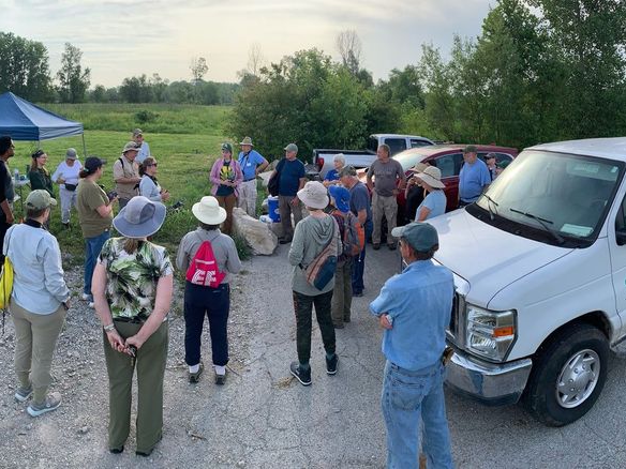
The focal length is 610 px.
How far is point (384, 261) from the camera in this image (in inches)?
354

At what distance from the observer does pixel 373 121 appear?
2229 centimetres

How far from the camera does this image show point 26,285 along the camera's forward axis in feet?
13.9

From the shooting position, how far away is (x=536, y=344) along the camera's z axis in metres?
4.29

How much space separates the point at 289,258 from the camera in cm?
504

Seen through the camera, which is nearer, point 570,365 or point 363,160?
point 570,365

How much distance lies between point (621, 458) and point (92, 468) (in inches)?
139

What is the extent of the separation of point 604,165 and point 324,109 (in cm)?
1411

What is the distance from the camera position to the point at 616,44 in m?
18.8

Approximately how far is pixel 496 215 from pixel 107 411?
363 centimetres

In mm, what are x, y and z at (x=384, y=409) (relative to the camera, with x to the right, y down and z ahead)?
(408, 1032, 3673)

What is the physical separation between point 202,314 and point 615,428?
318cm

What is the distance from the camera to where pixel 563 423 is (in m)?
4.65

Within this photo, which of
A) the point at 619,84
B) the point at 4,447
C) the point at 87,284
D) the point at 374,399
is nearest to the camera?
the point at 4,447

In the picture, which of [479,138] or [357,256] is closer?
[357,256]

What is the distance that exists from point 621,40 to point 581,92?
180cm

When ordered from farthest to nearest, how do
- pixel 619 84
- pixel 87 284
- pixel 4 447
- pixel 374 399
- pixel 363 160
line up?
1. pixel 619 84
2. pixel 363 160
3. pixel 87 284
4. pixel 374 399
5. pixel 4 447

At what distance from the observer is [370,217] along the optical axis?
335 inches

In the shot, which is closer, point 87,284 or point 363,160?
point 87,284

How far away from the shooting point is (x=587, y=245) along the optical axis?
185 inches

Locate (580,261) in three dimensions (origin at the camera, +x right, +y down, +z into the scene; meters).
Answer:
(1.86, 0.19, 4.55)

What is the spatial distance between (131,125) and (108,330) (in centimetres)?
3584

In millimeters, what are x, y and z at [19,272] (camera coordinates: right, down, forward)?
(-2107, 274, 4199)
